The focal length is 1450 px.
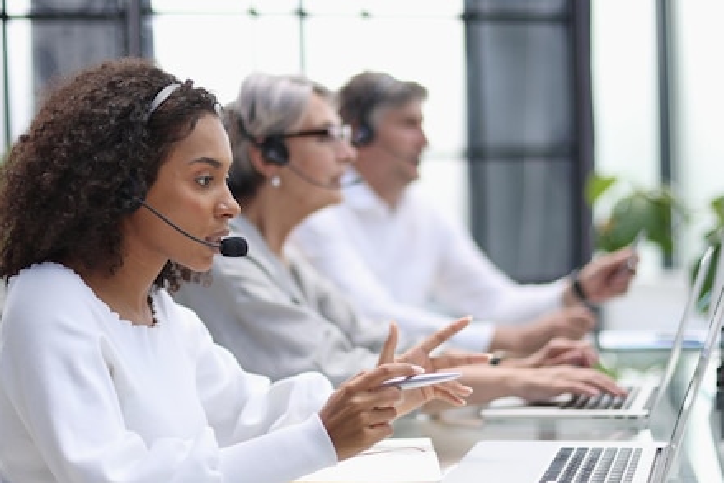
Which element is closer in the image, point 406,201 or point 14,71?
point 406,201

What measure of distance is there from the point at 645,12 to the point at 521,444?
16.6 ft

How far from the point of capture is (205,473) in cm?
166

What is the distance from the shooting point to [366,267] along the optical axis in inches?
155

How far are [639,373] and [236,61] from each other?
2.96 metres

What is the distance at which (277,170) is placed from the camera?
2880mm

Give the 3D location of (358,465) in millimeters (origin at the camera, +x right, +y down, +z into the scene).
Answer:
(-4, 300, 1930)

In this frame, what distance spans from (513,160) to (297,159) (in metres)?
3.21

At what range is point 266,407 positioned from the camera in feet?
7.10

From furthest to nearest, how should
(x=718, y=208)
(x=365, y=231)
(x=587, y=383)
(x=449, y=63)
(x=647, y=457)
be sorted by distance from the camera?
1. (x=449, y=63)
2. (x=718, y=208)
3. (x=365, y=231)
4. (x=587, y=383)
5. (x=647, y=457)

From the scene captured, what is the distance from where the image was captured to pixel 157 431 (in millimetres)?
1806

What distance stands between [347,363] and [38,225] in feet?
3.17

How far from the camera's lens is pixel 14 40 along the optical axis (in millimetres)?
5270

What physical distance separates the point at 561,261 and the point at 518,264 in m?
0.20

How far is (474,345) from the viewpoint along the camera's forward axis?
11.1ft

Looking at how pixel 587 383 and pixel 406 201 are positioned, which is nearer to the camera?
pixel 587 383

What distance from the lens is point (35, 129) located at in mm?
1892

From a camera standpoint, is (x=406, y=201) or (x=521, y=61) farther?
(x=521, y=61)

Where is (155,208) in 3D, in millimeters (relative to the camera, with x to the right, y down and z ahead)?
(-266, -43, 1879)

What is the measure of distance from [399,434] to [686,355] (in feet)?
3.90

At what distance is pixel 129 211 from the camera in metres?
1.86

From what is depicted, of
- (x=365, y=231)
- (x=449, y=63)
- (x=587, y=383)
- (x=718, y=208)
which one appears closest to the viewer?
(x=587, y=383)

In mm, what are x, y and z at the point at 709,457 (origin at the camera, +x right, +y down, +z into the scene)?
(473, 294, 1946)
